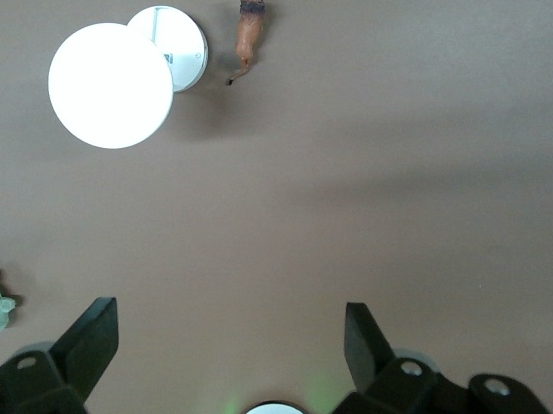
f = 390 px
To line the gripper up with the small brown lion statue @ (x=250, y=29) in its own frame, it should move 0.002 m to the right and 0.227 m up.
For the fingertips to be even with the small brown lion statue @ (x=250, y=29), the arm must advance 0.366 m.
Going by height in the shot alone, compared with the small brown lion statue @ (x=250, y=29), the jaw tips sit lower.
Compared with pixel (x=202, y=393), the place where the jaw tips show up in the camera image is higher.
